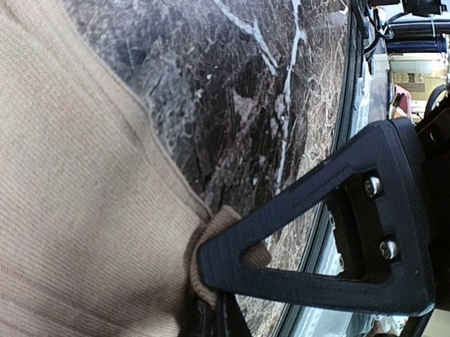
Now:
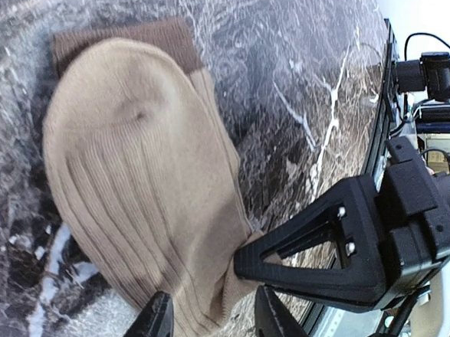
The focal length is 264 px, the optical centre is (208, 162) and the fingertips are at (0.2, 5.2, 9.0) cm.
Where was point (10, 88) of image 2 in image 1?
out of view
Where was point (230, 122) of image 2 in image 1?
[106, 44]
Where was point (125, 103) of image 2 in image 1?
out of view
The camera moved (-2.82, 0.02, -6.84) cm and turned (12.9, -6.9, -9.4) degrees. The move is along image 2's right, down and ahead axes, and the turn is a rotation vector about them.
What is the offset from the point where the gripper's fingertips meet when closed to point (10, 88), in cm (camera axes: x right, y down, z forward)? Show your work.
In image 1: out of view, so can't triangulate
Depth by eye ≈ 7.6 cm
Right of the camera ≈ -7.3 cm
Down from the camera ≈ -2.7 cm
From the fingertips = (right, down, depth) - fingertips = (-7.3, -2.7, 7.6) - (0.2, 5.2, 9.0) = (-7.5, -7.9, -1.4) cm
Is that point where the fingertips would close? no
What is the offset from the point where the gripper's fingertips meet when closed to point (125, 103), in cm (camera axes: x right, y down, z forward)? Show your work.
In image 1: out of view, so can't triangulate
Depth by eye ≈ 9.7 cm
Right of the camera ≈ -3.2 cm
Down from the camera ≈ -2.3 cm
From the fingertips = (right, down, depth) - fingertips = (-3.2, -2.3, 9.7) - (0.2, 5.2, 9.0) = (-3.4, -7.5, 0.7) cm
Is that point where the fingertips would close? no
